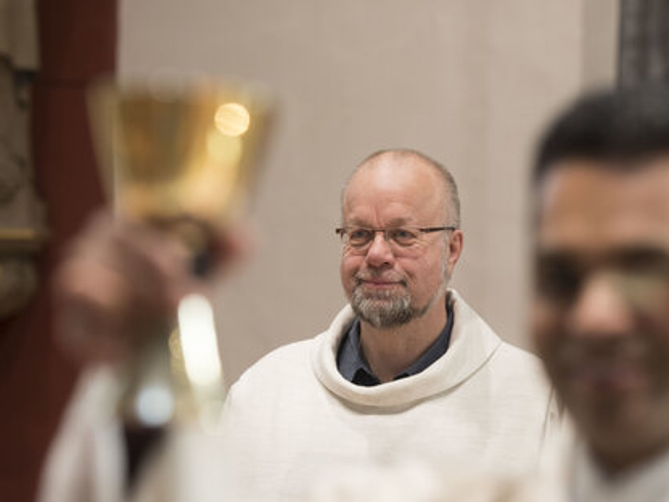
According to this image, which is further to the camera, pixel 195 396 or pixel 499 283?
pixel 499 283

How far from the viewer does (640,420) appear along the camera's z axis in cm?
121

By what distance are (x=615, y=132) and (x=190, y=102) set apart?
0.44 metres

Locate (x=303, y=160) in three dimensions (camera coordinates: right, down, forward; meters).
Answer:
(-0.14, -0.41, 5.57)

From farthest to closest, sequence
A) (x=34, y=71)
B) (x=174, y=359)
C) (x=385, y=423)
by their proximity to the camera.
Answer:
1. (x=34, y=71)
2. (x=385, y=423)
3. (x=174, y=359)

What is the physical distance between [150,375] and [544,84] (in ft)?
14.4

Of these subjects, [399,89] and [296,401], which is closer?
[296,401]

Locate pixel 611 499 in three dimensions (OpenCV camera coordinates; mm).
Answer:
(292, 261, 1290)

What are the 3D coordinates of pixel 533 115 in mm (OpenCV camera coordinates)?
(873, -598, 5407)

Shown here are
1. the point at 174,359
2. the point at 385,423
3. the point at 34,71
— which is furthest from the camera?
the point at 34,71

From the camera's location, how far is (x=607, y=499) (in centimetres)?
130

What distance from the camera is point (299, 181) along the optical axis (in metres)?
5.58

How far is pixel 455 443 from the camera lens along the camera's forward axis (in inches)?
145

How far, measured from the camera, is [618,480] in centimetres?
130

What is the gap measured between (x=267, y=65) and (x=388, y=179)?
1.90 meters

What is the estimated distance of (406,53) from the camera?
5.49 metres

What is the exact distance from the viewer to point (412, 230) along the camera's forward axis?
383cm

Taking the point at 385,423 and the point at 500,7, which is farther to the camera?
the point at 500,7

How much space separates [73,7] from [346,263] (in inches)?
88.3

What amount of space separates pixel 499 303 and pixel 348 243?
173 cm

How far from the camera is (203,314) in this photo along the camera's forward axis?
1230mm

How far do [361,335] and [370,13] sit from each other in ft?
7.08

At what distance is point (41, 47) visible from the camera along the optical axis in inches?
208
